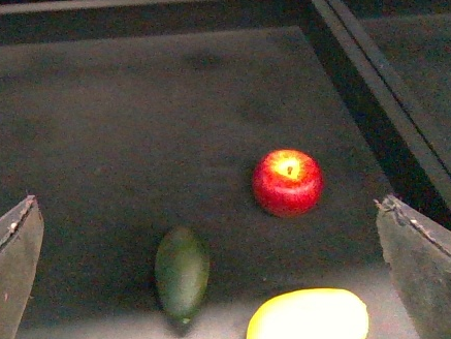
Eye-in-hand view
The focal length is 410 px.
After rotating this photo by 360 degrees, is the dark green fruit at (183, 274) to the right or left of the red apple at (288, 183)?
left
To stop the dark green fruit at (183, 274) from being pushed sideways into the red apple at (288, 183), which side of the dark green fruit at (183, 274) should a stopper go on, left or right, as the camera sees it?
right
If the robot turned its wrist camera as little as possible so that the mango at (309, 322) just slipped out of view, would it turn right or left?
left
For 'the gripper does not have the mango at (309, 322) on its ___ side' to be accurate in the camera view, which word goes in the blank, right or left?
left
